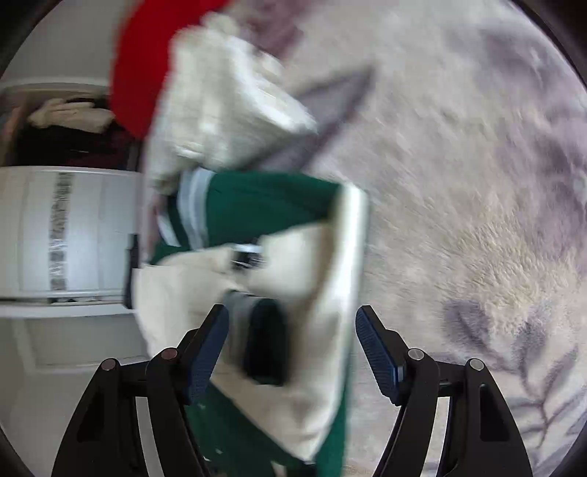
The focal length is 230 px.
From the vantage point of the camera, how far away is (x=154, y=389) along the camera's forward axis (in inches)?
1.89

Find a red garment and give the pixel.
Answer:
(147, 66)

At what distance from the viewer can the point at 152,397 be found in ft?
0.15

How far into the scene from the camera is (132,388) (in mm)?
51

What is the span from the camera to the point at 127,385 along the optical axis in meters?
0.05

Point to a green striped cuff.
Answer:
(264,341)
